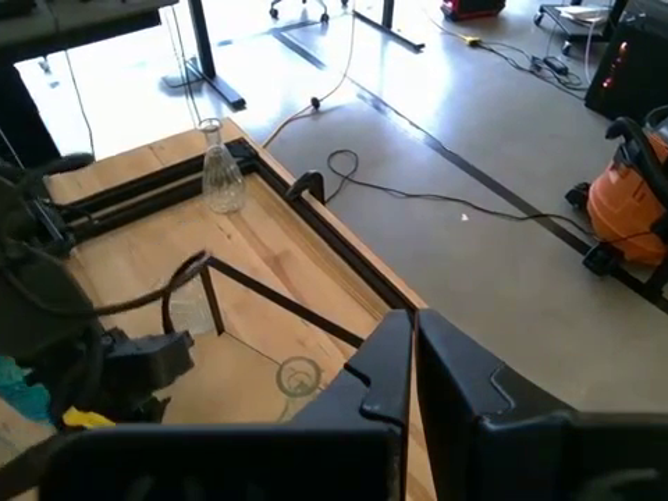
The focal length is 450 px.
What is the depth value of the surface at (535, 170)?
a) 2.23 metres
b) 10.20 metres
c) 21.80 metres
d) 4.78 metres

a) 2.23 metres

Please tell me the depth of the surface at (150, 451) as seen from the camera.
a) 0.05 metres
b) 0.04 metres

b) 0.04 metres

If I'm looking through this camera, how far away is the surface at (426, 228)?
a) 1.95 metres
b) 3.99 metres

a) 1.95 metres

